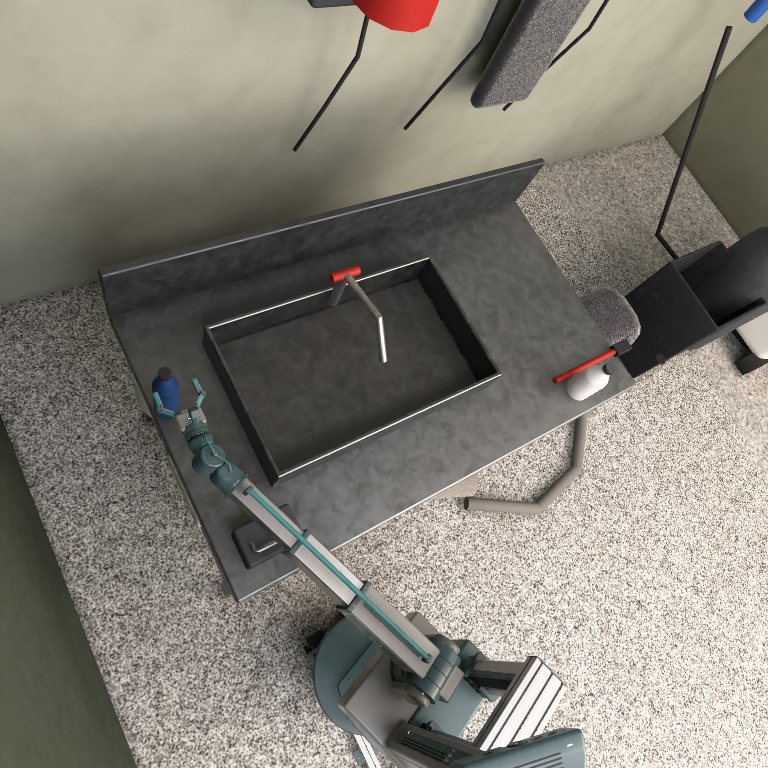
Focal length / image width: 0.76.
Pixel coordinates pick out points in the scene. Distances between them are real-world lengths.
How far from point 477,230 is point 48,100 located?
1632 millimetres

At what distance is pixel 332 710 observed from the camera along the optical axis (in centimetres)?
220.8

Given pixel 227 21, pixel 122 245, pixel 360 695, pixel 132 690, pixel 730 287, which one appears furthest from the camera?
pixel 730 287

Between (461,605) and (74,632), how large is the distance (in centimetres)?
161.5

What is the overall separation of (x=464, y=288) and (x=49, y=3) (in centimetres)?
160.8

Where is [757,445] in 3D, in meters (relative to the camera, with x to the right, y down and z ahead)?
(2.378, 0.392, 3.752)

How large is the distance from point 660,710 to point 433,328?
7.296 feet

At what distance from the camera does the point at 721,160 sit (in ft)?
14.593

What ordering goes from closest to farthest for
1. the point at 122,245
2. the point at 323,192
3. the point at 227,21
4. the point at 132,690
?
the point at 227,21 < the point at 132,690 < the point at 122,245 < the point at 323,192

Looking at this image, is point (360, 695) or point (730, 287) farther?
point (730, 287)

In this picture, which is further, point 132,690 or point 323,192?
point 323,192

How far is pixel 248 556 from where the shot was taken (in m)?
1.661

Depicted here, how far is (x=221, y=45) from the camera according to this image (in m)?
1.998

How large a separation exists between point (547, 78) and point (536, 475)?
2141mm

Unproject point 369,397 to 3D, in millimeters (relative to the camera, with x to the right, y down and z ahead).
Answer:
(-51, 47, 2056)

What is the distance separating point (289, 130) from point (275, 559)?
1.798 meters

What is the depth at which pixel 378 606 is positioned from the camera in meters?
1.601

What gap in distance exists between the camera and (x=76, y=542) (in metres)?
2.372

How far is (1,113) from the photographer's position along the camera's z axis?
1828mm

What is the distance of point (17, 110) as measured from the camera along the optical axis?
1845mm

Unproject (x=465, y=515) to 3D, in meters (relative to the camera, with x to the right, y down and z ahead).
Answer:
(0.407, 0.656, 2.942)

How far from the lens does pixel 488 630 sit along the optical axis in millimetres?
2754

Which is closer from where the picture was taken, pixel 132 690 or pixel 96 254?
pixel 132 690
